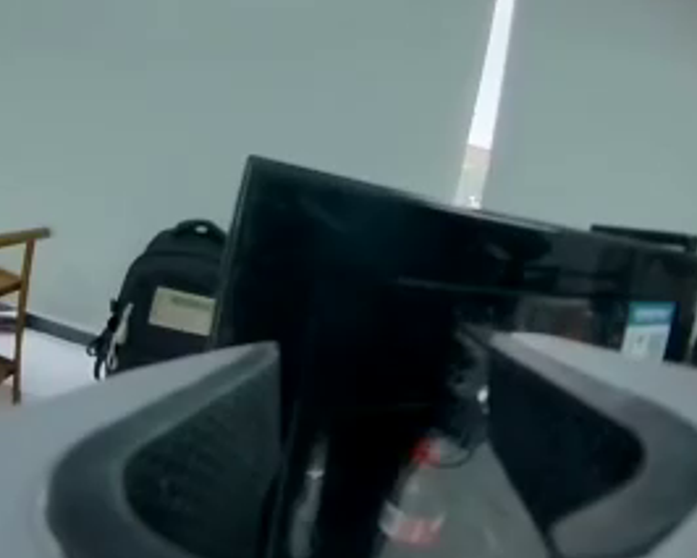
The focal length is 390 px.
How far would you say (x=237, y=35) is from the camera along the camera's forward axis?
3.001 feet

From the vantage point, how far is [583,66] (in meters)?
1.102

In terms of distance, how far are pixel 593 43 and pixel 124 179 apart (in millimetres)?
1593

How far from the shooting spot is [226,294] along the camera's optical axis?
0.188m

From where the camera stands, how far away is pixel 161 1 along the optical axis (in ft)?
2.781

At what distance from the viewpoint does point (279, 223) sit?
183 mm

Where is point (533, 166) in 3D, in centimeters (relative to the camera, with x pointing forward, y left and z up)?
(115.8, -59.5, 33.6)

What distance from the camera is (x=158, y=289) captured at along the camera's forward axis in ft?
2.749

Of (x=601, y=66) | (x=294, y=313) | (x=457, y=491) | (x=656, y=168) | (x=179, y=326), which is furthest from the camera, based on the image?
(x=656, y=168)

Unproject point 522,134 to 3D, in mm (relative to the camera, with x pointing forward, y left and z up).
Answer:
(1124, -555, 432)

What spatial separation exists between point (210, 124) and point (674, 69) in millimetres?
1796

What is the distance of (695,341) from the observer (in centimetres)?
154.1

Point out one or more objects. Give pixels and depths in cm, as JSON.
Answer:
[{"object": "black monitor", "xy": [357, 247], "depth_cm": 19.6}, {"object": "bottle", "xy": [425, 485], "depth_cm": 25.6}]

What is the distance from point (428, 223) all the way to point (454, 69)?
107.2 centimetres

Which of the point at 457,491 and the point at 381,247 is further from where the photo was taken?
the point at 457,491

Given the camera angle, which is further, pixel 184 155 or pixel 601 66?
pixel 601 66

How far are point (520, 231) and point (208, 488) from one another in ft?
0.648

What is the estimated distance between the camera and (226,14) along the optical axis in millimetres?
892
